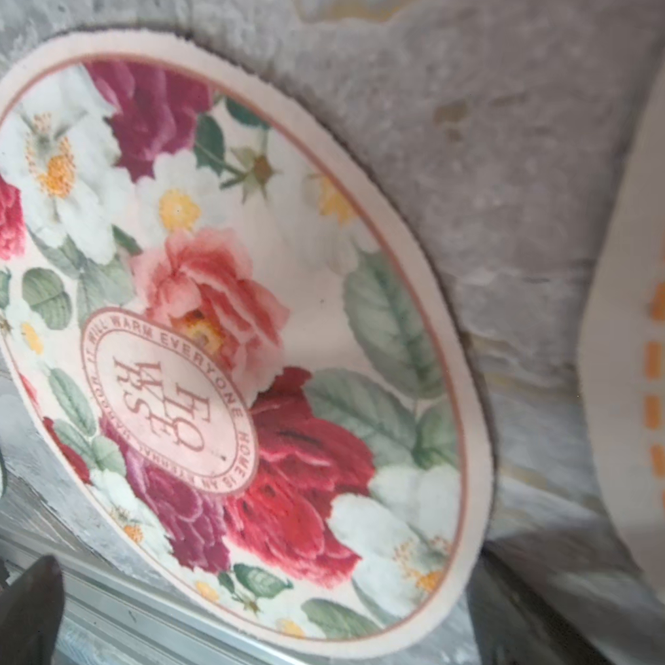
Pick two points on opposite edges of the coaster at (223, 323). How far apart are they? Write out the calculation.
Real size ≈ 16.6 cm
Edges: (16, 64), (445, 615)
Apparent size = √((445 - 16)² + (615 - 64)²) = 698 px
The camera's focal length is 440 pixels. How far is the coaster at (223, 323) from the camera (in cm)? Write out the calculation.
Depth = focal length × real size / apparent size = 440 × 16.6 / 698 = 10.5 cm
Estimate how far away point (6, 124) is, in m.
0.120
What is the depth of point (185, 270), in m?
0.107
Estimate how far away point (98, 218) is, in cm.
11.6
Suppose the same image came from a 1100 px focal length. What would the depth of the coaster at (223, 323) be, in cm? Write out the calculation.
Depth = focal length × real size / apparent size = 1100 × 16.6 / 698 = 26.2 cm
